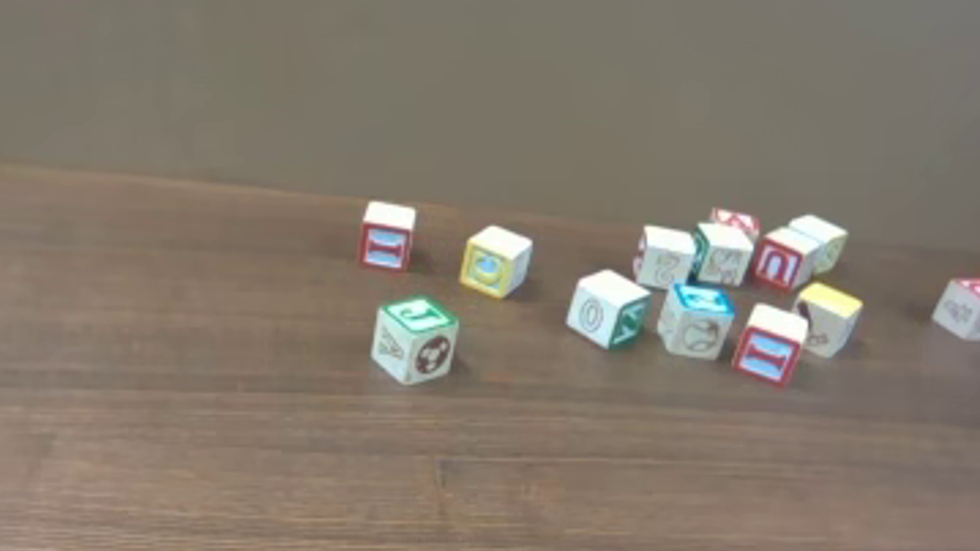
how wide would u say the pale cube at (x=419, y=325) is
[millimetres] It measures about 40 millimetres.
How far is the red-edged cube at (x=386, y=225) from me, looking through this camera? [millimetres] The camera is 526 millimetres from the red-edged cube at (x=386, y=225).
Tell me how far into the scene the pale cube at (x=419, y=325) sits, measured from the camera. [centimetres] Roughly 42.7 centimetres.
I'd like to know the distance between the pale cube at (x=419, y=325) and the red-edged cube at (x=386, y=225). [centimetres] About 11.5 centimetres apart.
